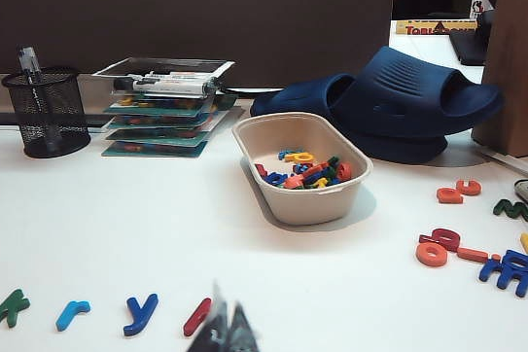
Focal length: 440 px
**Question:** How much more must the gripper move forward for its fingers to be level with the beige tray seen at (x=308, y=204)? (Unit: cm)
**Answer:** 24.2cm

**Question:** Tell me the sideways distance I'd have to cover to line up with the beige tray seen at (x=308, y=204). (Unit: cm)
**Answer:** right 3.8cm

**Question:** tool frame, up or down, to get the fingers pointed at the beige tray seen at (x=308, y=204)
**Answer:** down

